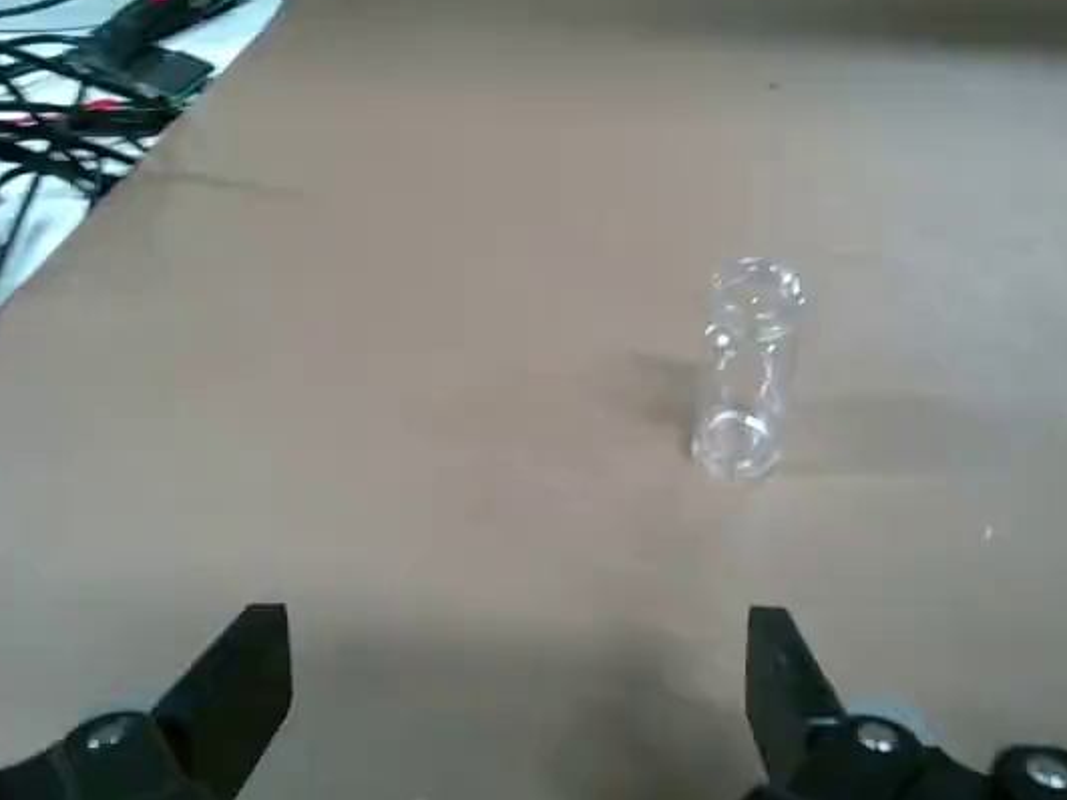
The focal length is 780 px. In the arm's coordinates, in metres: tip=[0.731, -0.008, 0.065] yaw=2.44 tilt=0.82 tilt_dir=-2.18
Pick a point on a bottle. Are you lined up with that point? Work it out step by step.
Bottle: at (758, 302)
Spot straight below the gripper: (561, 711)
Offset right in the image: about 0.065 m
Offset up in the image: about 0.110 m
Image right, in the arm's axes = (cos(yaw), sin(yaw)) = (cos(2.44), sin(2.44)) = (-0.764, 0.645)
Image up, in the arm's axes = (-sin(yaw), cos(yaw)) = (-0.645, -0.764)
Move = offset right * image right + offset up * image up = 0.065 * (-0.764, 0.645) + 0.110 * (-0.645, -0.764) = (-0.121, -0.042) m
Goal = tip + move = (0.731, -0.008) + (-0.121, -0.042) = (0.610, -0.050) m
Distance to move = sqrt((-0.121)^2 + (-0.042)^2) = 0.128 m
Lined up (within 0.02 m)? 0.128 >= 0.02, so no
